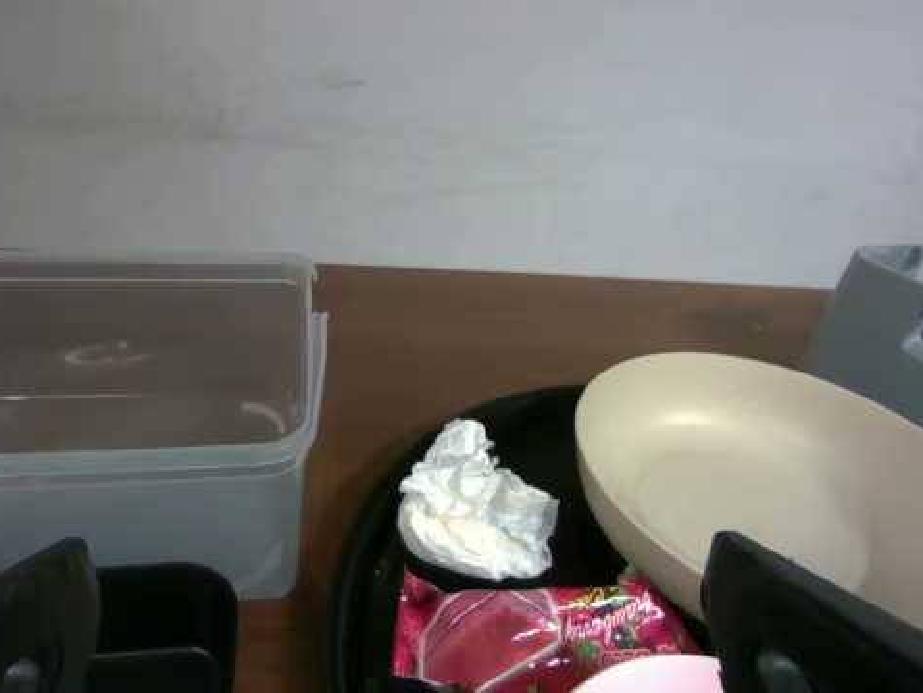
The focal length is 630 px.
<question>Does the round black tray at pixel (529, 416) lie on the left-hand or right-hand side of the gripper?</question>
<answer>The round black tray at pixel (529, 416)? right.</answer>
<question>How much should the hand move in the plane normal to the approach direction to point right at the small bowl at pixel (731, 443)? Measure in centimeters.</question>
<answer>Aligning the claw with the small bowl at pixel (731, 443) in the tool frame takes 20 centimeters to the right and 16 centimeters down.</answer>
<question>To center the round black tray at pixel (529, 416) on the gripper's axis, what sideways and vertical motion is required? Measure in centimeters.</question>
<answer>Move 8 centimeters to the right and 15 centimeters down.</answer>
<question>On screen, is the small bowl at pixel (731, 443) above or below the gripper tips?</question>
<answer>In the shot, the small bowl at pixel (731, 443) is above the gripper tips.</answer>
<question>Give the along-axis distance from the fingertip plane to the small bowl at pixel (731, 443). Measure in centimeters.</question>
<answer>26 centimeters along the approach axis.</answer>
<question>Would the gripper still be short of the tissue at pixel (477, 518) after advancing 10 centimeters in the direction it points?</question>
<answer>Yes</answer>
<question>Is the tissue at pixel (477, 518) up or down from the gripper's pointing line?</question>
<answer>For pointing at the tissue at pixel (477, 518), the required vertical shift in the gripper's own frame is down.</answer>
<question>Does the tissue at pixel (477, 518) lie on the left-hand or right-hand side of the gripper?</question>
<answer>Going by the photo, right.</answer>
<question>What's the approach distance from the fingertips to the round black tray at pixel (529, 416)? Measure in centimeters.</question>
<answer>That'd be 28 centimeters.</answer>
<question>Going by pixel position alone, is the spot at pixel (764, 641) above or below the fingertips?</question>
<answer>The spot at pixel (764, 641) appears below the fingertips in the frame.</answer>
